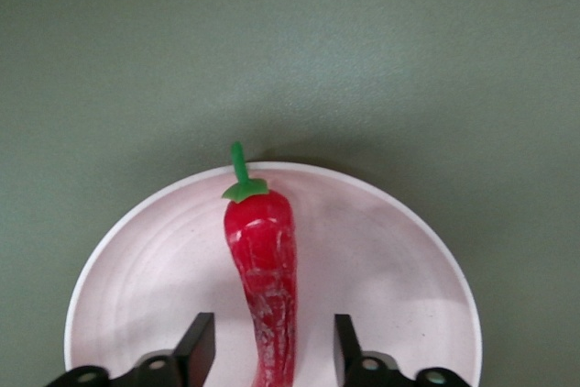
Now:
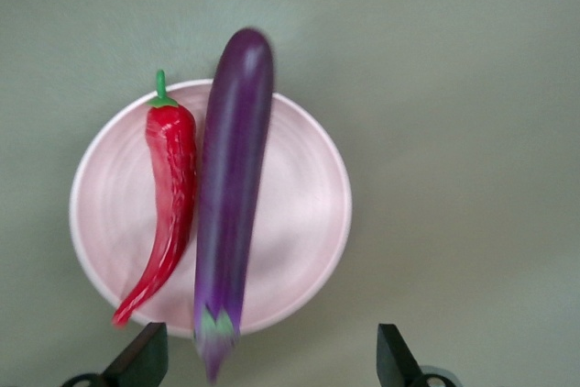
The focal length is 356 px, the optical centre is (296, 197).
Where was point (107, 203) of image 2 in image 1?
[120, 323]
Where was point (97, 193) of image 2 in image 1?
[106, 311]
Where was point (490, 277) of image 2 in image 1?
out of view
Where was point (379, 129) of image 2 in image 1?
[537, 234]
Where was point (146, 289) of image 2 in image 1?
out of view
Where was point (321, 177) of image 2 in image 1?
[433, 308]
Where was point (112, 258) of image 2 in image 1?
out of view
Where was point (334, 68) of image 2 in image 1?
[466, 139]
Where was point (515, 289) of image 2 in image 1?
out of view
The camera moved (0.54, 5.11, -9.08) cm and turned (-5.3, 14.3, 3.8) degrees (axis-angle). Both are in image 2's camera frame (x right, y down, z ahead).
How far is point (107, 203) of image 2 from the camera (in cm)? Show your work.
Same point in image 1: (120, 323)
Lens distortion: small
Corrected for the turn = (120, 323) rotated by (5.3, -14.3, -3.8) degrees = (9, 321)
Parallax in y = 321 − 203 = 118 px
Pixels from centre = 321 − 197 = 124 px
Depth = (focal length × move down − pixels from centre × move ahead) / parallax = (356 × 5.11 − 124 × (-9.08)) / 118 = (1819.16 − (-1125.92)) / 118 = 2945.08 / 118 = 25.0 cm
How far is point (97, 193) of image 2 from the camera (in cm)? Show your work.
Same point in image 1: (106, 311)
Lens distortion: small
Corrected for the turn = (106, 311) rotated by (5.3, -14.3, -3.8) degrees = (-11, 310)
Parallax in y = 310 − 193 = 117 px
Pixels from centre = 310 − 197 = 113 px
Depth = (focal length × move down − pixels from centre × move ahead) / parallax = (356 × 5.11 − 113 × (-9.08)) / 117 = (1819.16 − (-1026.04)) / 117 = 2845.2 / 117 = 24.3 cm
